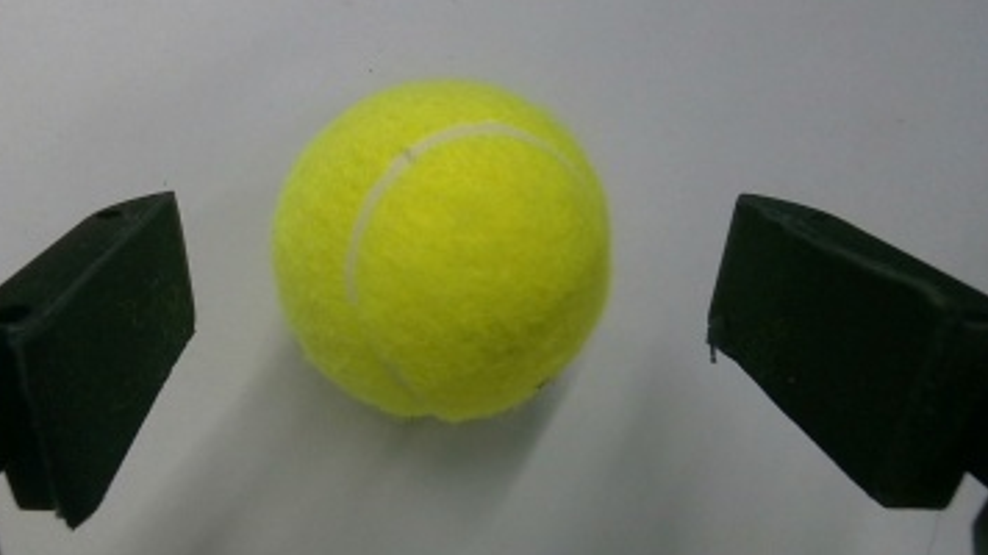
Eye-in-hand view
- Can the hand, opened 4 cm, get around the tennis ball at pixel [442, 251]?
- No.
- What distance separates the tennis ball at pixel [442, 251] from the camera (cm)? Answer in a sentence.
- That's 9.0 cm.
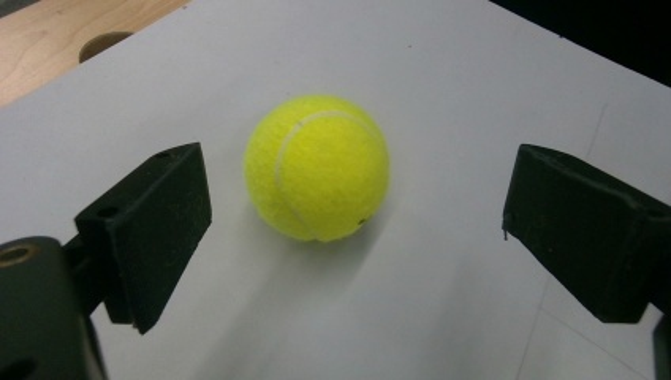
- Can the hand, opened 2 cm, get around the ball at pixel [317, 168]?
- No.
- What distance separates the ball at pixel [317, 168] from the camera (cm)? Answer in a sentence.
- That's 12.8 cm.
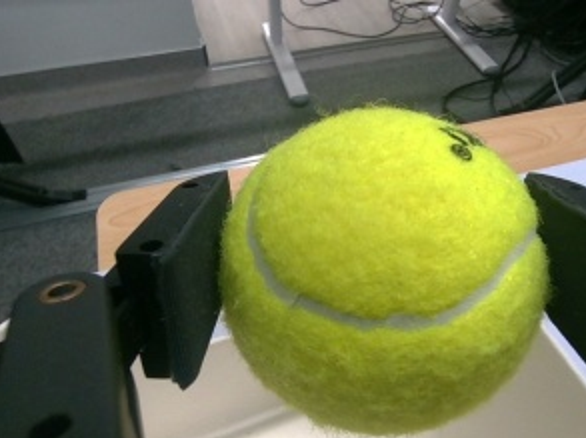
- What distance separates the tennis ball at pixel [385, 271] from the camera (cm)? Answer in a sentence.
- That's 5.9 cm.
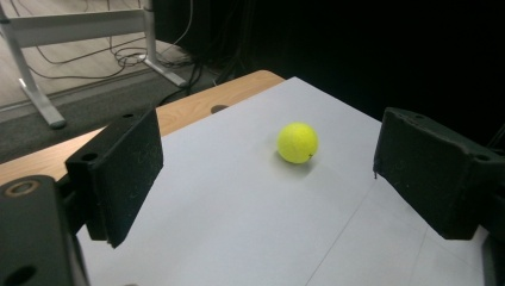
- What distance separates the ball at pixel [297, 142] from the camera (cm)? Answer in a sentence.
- That's 39.3 cm.
